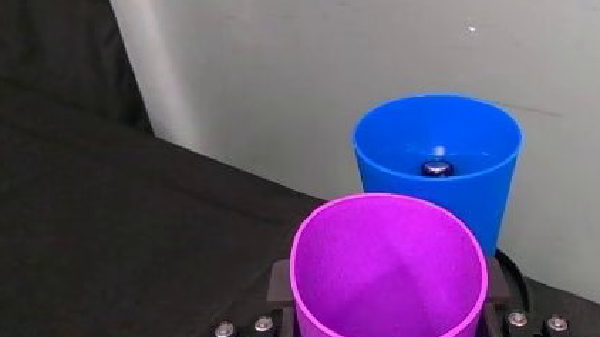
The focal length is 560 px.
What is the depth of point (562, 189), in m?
0.69
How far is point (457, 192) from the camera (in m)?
0.19
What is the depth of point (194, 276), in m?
0.40
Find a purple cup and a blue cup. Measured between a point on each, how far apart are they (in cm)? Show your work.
Purple cup: at (388, 275), depth: about 16.2 cm
Blue cup: at (413, 138), depth: about 24.6 cm
Offset across the image: about 3.8 cm
Depth offset = 24.6 - 16.2 = 8.4 cm
Distance = sqrt(offset across the image^2 + depth offset^2) = sqrt(3.8^2 + 8.4^2) = 9.2 cm
